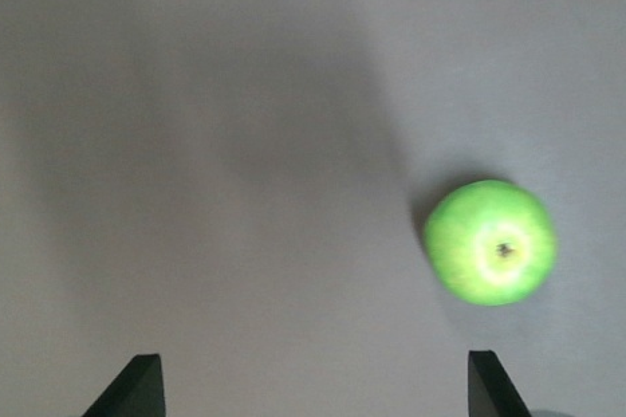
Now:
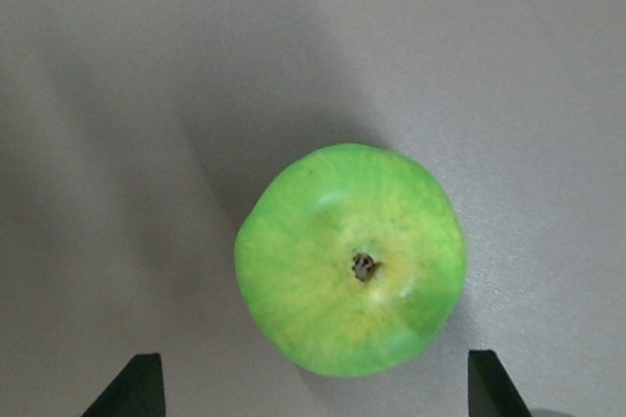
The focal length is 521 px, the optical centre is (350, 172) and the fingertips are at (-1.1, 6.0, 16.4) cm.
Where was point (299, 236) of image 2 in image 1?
[471, 230]
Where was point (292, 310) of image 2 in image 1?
[464, 267]
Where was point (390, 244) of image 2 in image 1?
[519, 241]
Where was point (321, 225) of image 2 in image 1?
[484, 226]
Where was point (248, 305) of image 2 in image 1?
[434, 261]
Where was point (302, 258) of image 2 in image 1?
[472, 241]
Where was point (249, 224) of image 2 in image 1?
[442, 219]
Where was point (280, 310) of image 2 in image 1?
[457, 266]
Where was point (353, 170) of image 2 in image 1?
[503, 201]
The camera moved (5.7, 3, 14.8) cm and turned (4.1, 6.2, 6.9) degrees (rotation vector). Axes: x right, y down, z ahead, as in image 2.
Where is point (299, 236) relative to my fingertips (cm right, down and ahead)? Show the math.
Match in image 1: (471, 230)
Lens distortion: small
With the camera's turn undone = (471, 230) rotated by (-4.1, -6.2, -6.9) degrees = (422, 255)
Disparity in x = 422 − 299 = 123 px
Pixels from centre = 422 − 350 = 72 px
Depth = (focal length × move right − pixels from centre × move ahead) / disparity = (521 × 5.7 − 72 × 14.8) / 123 = (2969.7 − 1065.6) / 123 = 1904.1 / 123 = 15.5 cm
Right of the camera = (x − centre x) × depth / focal length = (299 − 350) × 15.5 / 521 = -1.5 cm
Down from the camera = (y − centre y) × depth / focal length = (236 − 172) × 15.5 / 521 = 1.9 cm
From the fingertips = (right, down, depth) − fingertips = (-1.5, 1.9, 15.5) − (-1.1, 6.0, 16.4) = (-0.4, -4.1, -0.9) cm
Between the fingers? no
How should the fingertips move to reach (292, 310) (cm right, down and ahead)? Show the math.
Match in image 1: (464, 267)
Lens distortion: small
With the camera's turn undone = (464, 267) rotated by (-4.1, -6.2, -6.9) degrees = (420, 293)
Disparity in x = 420 − 292 = 128 px
Pixels from centre = 420 − 350 = 70 px
Depth = (focal length × move right − pixels from centre × move ahead) / disparity = (521 × 5.7 − 70 × 14.8) / 128 = (2969.7 − 1036) / 128 = 1933.7 / 128 = 15.1 cm
Right of the camera = (x − centre x) × depth / focal length = (292 − 350) × 15.1 / 521 = -1.7 cm
Down from the camera = (y − centre y) × depth / focal length = (310 − 172) × 15.1 / 521 = 4.0 cm
From the fingertips = (right, down, depth) − fingertips = (-1.7, 4.0, 15.1) − (-1.1, 6.0, 16.4) = (-0.6, -2.0, -1.3) cm
Between the fingers? no
